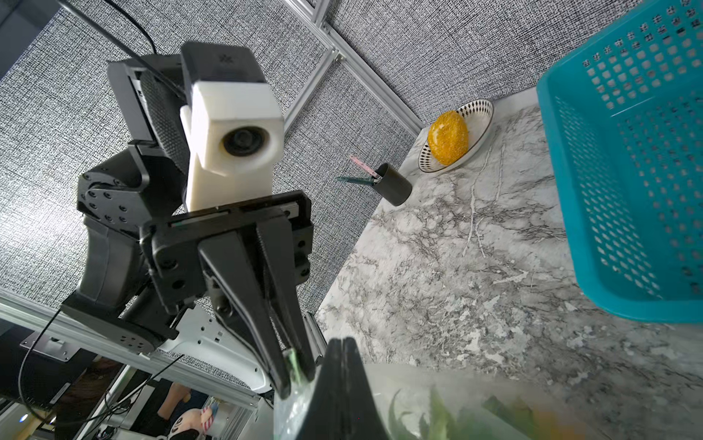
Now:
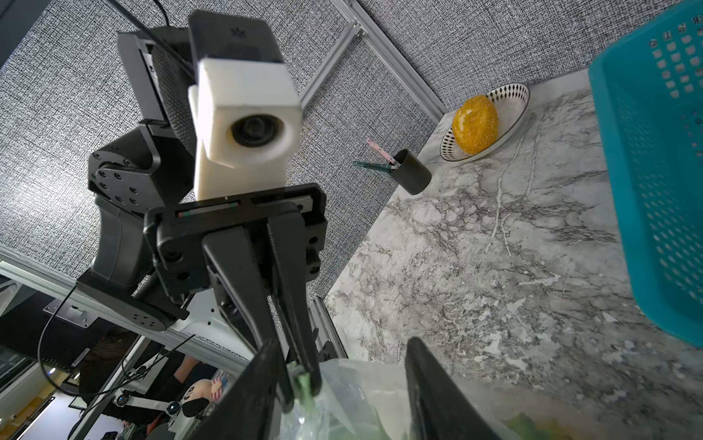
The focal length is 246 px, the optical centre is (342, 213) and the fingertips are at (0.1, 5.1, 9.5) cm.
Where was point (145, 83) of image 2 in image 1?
[134, 106]
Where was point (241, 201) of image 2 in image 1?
[231, 210]
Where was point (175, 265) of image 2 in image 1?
[170, 273]
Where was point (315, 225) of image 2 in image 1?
[302, 229]
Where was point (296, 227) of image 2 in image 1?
[284, 231]
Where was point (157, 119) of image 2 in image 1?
[145, 139]
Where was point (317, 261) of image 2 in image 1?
[306, 264]
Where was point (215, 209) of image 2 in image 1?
[206, 218]
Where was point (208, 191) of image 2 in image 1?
[200, 201]
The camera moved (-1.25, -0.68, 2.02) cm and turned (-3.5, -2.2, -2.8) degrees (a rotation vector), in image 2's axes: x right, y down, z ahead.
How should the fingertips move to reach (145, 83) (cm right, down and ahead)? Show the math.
Same point in image 1: (134, 106)
Lens distortion: small
Without the rotation = (134, 106) rotated by (3.5, 2.2, 2.8) degrees = (150, 81)
Shift in x = 150 − 145 = 5 px, too small to triangulate
Estimated depth ≈ 15.8 cm
Right of the camera ≈ -12.7 cm
Down from the camera ≈ -7.8 cm
Offset = (right, down, depth) − fingertips = (-12.7, -7.8, 15.8) − (0.1, 5.1, 9.5) = (-12.8, -12.9, 6.3) cm
Between the fingers? no
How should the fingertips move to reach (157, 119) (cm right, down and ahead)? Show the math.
Same point in image 1: (145, 139)
Lens distortion: small
Without the rotation = (145, 139) rotated by (3.5, 2.2, 2.8) degrees = (160, 115)
Shift in y = 115 − 119 = -4 px, too small to triangulate
Estimated depth ≈ 17.8 cm
Right of the camera ≈ -13.5 cm
Down from the camera ≈ -6.4 cm
Offset = (right, down, depth) − fingertips = (-13.5, -6.4, 17.8) − (0.1, 5.1, 9.5) = (-13.6, -11.5, 8.3) cm
Between the fingers? no
